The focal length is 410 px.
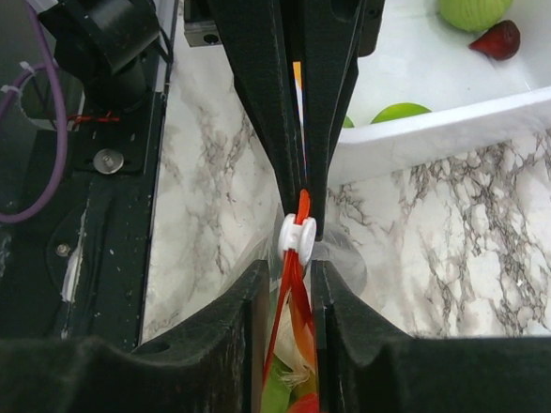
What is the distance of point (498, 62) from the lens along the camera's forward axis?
556mm

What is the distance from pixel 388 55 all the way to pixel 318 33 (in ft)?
1.570

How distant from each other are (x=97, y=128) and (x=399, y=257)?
1.164ft

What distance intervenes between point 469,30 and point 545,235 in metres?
0.301

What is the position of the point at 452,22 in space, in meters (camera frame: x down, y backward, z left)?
(-0.256, -0.548, -0.246)

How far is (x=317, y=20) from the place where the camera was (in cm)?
11.3

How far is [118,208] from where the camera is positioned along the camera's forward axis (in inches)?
16.80

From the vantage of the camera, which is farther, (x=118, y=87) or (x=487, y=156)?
(x=487, y=156)

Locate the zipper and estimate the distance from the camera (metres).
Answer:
(292, 267), 0.132 metres

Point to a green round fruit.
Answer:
(472, 3)

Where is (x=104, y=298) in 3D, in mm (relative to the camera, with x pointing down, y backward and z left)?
(86, -390, 158)

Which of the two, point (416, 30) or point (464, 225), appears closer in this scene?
point (464, 225)

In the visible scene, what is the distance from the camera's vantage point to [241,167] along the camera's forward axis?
18.09 inches

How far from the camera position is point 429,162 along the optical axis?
1.588 ft

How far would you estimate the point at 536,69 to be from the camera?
533mm

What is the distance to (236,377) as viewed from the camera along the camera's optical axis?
78mm

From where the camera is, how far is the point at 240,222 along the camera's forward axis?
0.432 meters

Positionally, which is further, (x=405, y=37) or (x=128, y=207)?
(x=405, y=37)

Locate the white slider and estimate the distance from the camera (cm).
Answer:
(297, 236), 13.2 cm
